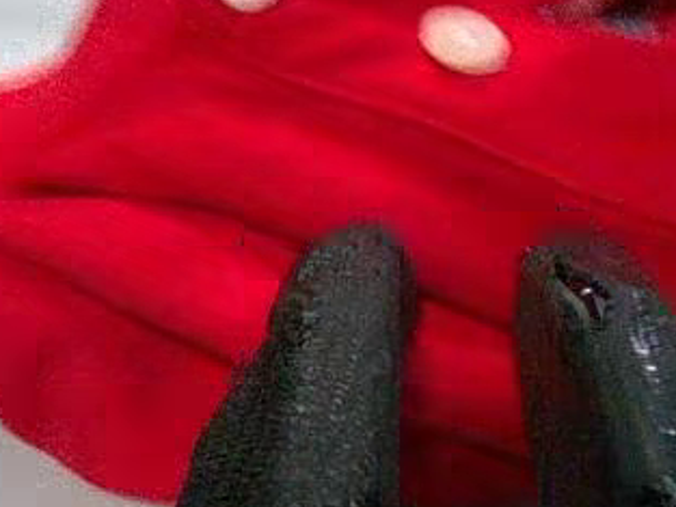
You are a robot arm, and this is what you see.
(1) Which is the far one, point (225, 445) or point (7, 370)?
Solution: point (7, 370)
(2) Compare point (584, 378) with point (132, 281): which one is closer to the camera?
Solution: point (584, 378)
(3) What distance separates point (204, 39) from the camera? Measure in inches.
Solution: 5.2 inches
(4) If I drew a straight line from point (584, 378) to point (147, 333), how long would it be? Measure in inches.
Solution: 2.9 inches
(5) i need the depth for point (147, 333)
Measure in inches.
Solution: 5.0 inches
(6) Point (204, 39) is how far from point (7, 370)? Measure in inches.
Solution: 2.2 inches
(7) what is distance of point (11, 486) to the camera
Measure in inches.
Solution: 5.5 inches
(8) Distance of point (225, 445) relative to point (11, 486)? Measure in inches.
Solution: 3.4 inches
